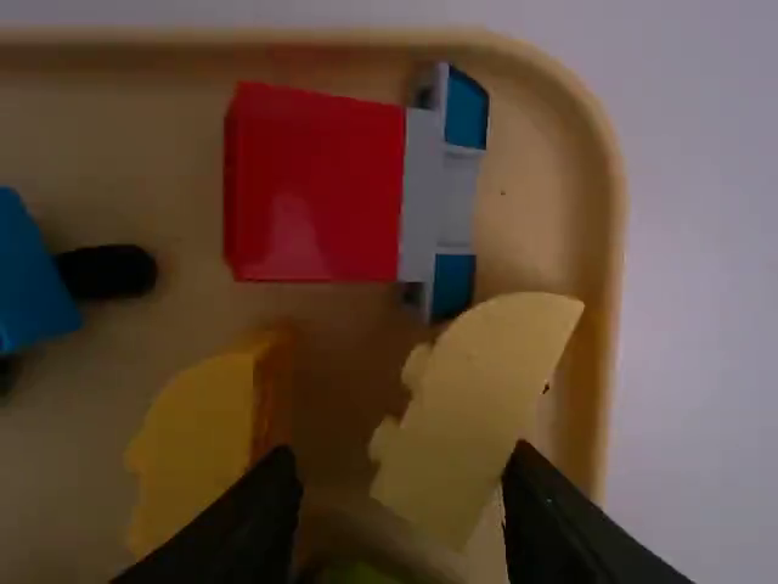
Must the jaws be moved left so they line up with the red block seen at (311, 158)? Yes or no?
yes
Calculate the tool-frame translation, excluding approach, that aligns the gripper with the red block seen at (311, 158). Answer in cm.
left by 1.5 / up by 5.8
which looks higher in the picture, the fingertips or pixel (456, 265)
pixel (456, 265)
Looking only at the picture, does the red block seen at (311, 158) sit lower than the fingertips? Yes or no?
no
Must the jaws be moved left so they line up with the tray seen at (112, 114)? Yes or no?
yes
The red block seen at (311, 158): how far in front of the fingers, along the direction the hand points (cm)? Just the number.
1.3
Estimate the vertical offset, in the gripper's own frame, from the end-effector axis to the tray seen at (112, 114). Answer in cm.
up by 6.3
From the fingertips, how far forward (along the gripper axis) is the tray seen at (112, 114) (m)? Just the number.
0.041
